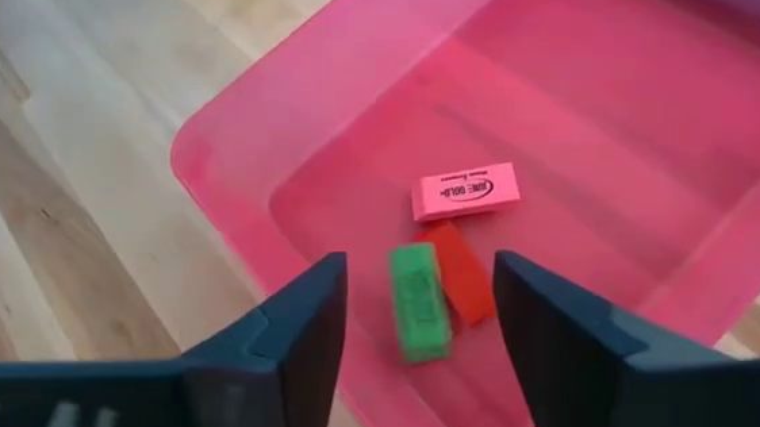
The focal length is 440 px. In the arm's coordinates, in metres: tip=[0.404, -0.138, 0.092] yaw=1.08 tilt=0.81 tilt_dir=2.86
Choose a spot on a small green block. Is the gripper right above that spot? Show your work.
Small green block: pixel (419, 302)
Going straight down, the gripper lands at: (455, 324)
Offset right in the picture ≈ -0.014 m
Offset up in the picture ≈ 0.009 m
Picture right, in the arm's axes = (cos(yaw), sin(yaw)) = (cos(1.08), sin(1.08)) = (0.471, 0.882)
Picture up, in the arm's axes = (-sin(yaw), cos(yaw)) = (-0.882, 0.471)
Move = offset right * picture right + offset up * picture up = -0.014 * (0.471, 0.882) + 0.009 * (-0.882, 0.471) = (-0.015, -0.008) m
New position = tip + move = (0.404, -0.138) + (-0.015, -0.008) = (0.389, -0.146) m
Distance to move = sqrt((-0.015)^2 + (-0.008)^2) = 0.017 m
Lined up (within 0.02 m)? 0.017 < 0.02, so yes
